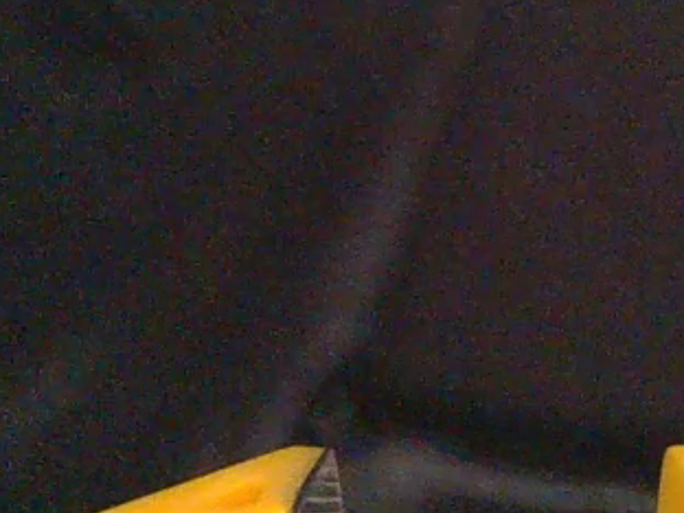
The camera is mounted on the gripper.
Please report the distance between the lens and the spot at (562, 439).
(A) 104.4 centimeters (B) 21.3 centimeters (C) 36.2 centimeters (D) 61.4 centimeters
Answer: B
Please report the distance between the lens and the spot at (349, 14).
(A) 18.9 centimeters (B) 38.1 centimeters
Answer: A
Could you estimate how far the spot at (479, 323) is from the camera?
(A) 20.5 centimeters (B) 11.4 centimeters
Answer: A
